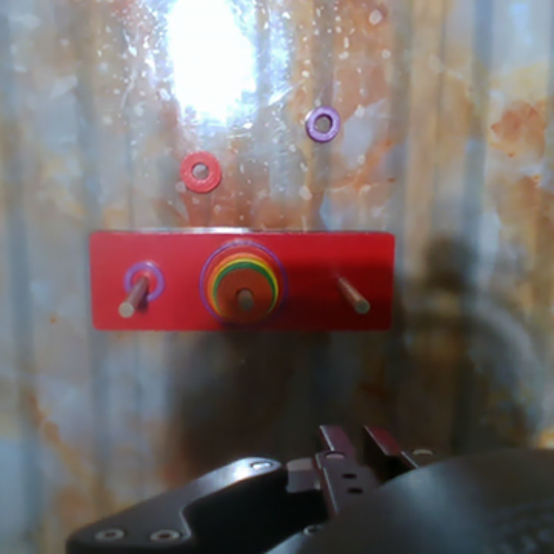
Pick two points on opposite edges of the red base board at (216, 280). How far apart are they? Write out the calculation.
Physical size: about 17.9 cm
Edges: (91, 280), (393, 280)
Size in the image = 393 - 91 = 302 px
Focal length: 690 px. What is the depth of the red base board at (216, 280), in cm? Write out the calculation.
Distance = focal length * physical size / size in the image = 690 * 17.9 / 302 = 40.9 cm
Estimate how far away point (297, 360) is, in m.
0.431
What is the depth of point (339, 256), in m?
0.411
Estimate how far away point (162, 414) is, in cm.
43.6
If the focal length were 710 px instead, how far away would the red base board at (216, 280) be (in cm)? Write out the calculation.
Distance = focal length * physical size / size in the image = 710 * 17.9 / 302 = 42.1 cm
